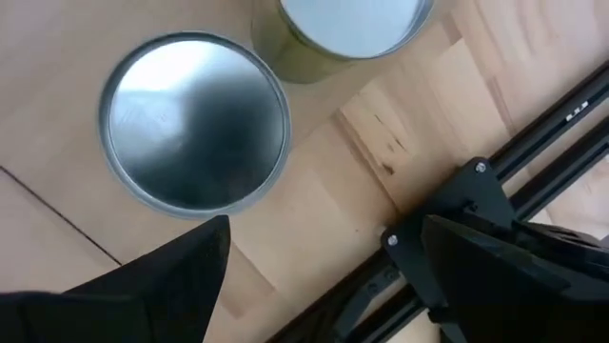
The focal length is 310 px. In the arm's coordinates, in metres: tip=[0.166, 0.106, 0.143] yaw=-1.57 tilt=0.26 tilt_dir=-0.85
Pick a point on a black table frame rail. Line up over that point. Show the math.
Black table frame rail: pixel (533, 143)
Where the gripper would land: (278, 160)
Gap right in the picture ~ 0.249 m
Gap up in the picture ~ 0.011 m
Picture right, in the arm's axes = (cos(yaw), sin(yaw)) = (cos(-1.57), sin(-1.57)) = (0.001, -1.000)
Picture up, in the arm's axes = (-sin(yaw), cos(yaw)) = (1.000, 0.001)
Move = gap right * picture right + gap up * picture up = 0.249 * (0.001, -1.000) + 0.011 * (1.000, 0.001) = (0.011, -0.249) m
New position = tip + move = (0.166, 0.106) + (0.011, -0.249) = (0.177, -0.143) m
Length of the move = sqrt(0.011**2 + (-0.249)**2) = 0.249 m
Already lined up (within 0.02 m)? 0.249 >= 0.02, so no
